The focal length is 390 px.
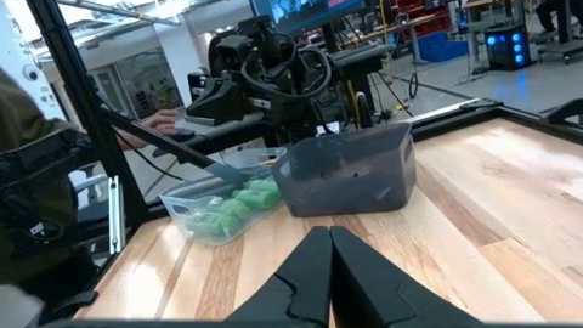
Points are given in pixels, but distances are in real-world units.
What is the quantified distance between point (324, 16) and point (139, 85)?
4.21 metres

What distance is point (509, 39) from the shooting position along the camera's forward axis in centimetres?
387.8

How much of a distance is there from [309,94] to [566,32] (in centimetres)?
415.9

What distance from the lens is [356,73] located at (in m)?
1.24

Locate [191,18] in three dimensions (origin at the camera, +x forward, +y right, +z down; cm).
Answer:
(485.1, -122.5, -177.2)

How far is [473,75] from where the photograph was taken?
13.784 feet

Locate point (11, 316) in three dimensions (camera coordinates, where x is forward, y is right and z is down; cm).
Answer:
(228.1, -165.2, 89.9)

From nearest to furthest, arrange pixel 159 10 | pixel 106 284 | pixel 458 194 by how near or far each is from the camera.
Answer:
1. pixel 458 194
2. pixel 106 284
3. pixel 159 10

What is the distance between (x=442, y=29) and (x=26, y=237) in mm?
5272

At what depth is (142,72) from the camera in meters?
4.82

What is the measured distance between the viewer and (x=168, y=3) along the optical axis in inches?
187.86

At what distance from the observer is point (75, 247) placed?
830mm

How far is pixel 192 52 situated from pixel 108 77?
103.6 cm

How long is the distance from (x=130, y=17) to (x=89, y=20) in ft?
1.50

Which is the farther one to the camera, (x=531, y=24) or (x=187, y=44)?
(x=187, y=44)

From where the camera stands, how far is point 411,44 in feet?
16.90

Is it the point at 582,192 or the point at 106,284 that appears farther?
the point at 106,284

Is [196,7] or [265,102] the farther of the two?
[196,7]

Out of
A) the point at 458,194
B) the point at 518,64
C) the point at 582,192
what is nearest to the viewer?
the point at 582,192

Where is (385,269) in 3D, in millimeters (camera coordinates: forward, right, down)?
(76, 18, 20)

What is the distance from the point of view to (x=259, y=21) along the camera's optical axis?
634 millimetres

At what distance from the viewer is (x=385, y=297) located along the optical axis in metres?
0.07

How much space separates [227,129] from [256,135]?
0.276 feet
